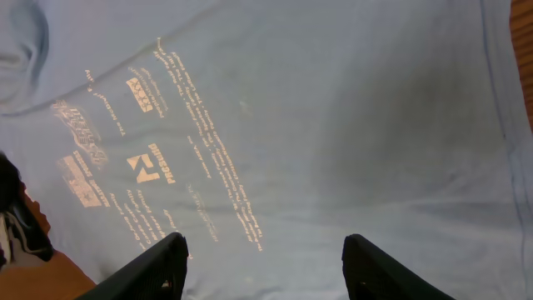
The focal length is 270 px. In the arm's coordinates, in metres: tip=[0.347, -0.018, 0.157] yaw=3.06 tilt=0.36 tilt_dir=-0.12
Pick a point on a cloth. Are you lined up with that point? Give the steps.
Cloth: at (311, 122)
Where the gripper would land: (332, 117)
Offset right in the image ≈ -0.018 m
Offset up in the image ≈ -0.006 m
Image right, in the arm's axes = (cos(yaw), sin(yaw)) = (cos(3.06), sin(3.06)) = (-0.997, 0.082)
Image up, in the arm's axes = (-sin(yaw), cos(yaw)) = (-0.082, -0.997)
Move = offset right · image right + offset up · image up = -0.018 · (-0.997, 0.082) + (-0.006) · (-0.082, -0.997) = (0.018, 0.005) m
Goal = tip + move = (0.347, -0.018) + (0.018, 0.005) = (0.365, -0.013) m
Distance to move = √(0.018² + 0.005²) = 0.019 m
Lined up (within 0.02 m)? 0.019 < 0.02, so yes
